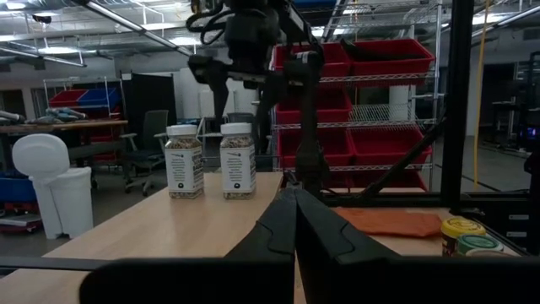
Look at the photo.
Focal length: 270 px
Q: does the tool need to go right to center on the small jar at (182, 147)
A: no
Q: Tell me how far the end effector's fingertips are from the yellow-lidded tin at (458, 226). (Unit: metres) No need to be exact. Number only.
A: 0.36
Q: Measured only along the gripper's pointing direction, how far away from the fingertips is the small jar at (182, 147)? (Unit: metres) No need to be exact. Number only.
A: 0.27
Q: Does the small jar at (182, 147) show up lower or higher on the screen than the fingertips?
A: higher
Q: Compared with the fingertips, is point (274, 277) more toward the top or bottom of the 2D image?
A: bottom
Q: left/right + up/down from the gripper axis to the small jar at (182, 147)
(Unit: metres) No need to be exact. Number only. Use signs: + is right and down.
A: -0.14, 0.07
